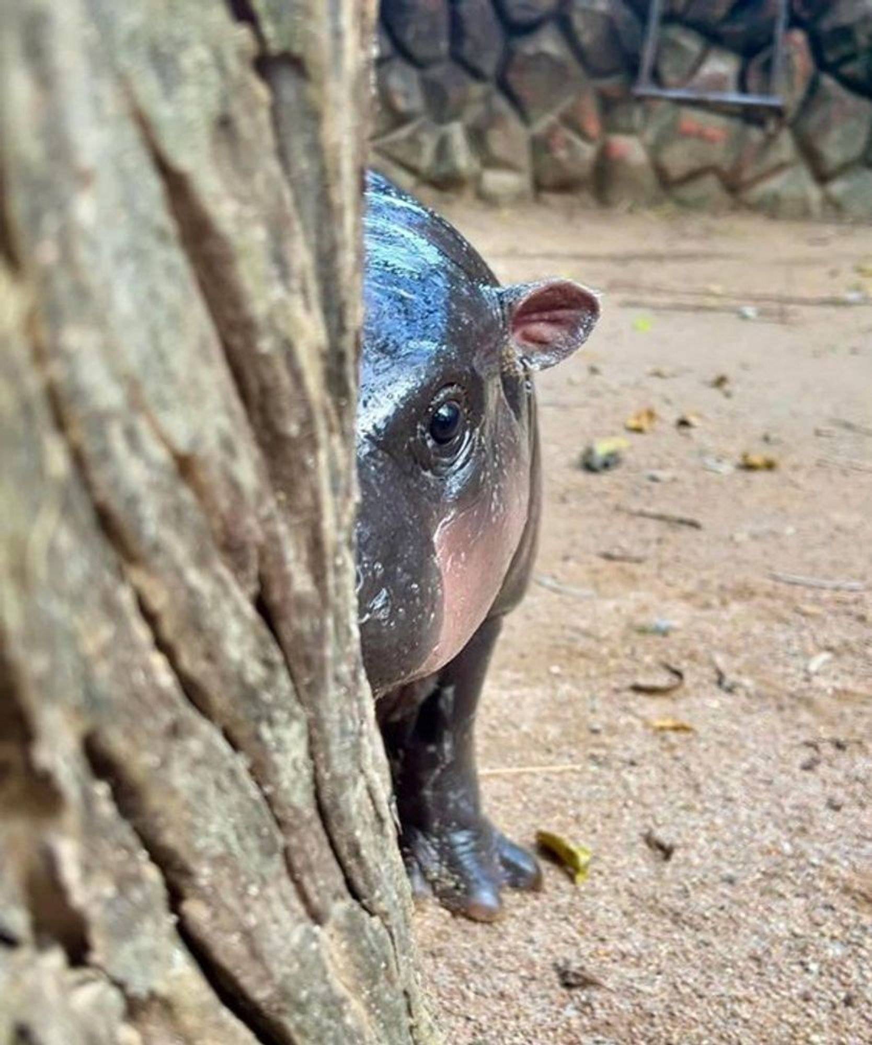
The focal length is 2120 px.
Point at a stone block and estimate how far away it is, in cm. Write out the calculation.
Location: (541, 72)
Edge pixels: (534, 122), (545, 25)
Apparent size = sqrt((545 - 534)**2 + (122 - 25)**2) = 98 px
Physical size ~ 22.0 cm
Distance from the camera = focal length * physical size / apparent size = 2120 * 22.0 / 98 = 475.9 cm
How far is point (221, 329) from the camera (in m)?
1.026
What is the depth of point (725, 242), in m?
4.548
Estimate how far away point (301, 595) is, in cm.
108.6
